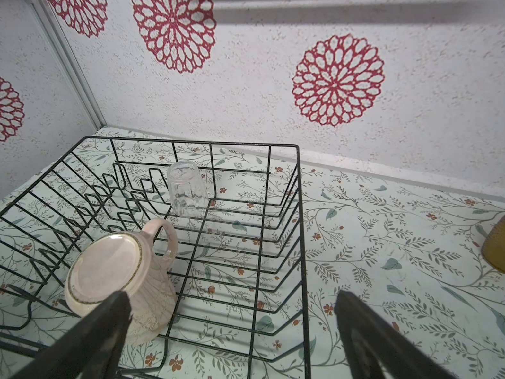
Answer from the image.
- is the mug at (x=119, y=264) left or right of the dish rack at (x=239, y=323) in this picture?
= left
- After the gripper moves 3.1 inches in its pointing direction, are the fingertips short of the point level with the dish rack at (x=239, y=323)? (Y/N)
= Y
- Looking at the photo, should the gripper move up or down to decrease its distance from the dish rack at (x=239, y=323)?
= down
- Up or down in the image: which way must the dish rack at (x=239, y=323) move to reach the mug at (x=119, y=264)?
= up
